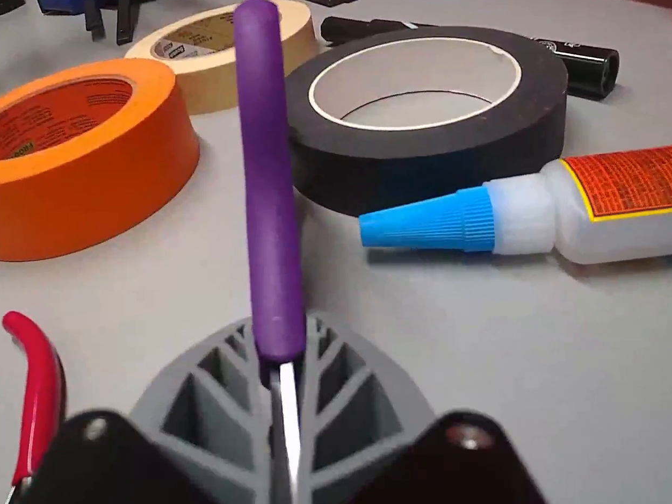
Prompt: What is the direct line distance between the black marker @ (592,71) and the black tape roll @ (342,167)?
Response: ~11.5 centimetres.

